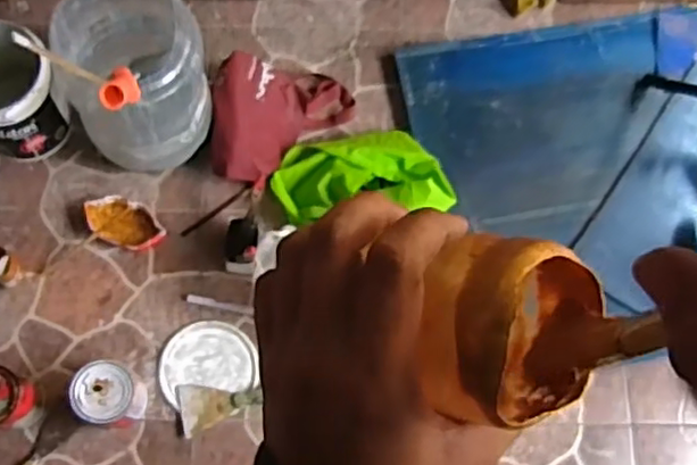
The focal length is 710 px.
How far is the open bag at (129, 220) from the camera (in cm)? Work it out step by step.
Edges: (82, 205), (164, 236)
Real size ≈ 17.1 cm
Apparent size = √((164 - 82)² + (236 - 205)²) = 88 px
Distance from the camera = focal length × real size / apparent size = 710 × 17.1 / 88 = 138.0 cm
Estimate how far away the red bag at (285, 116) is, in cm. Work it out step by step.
Edges: (212, 113), (353, 113)
Real size ≈ 27.4 cm
Apparent size = 353 - 212 = 141 px
Distance from the camera = focal length × real size / apparent size = 710 × 27.4 / 141 = 138.0 cm
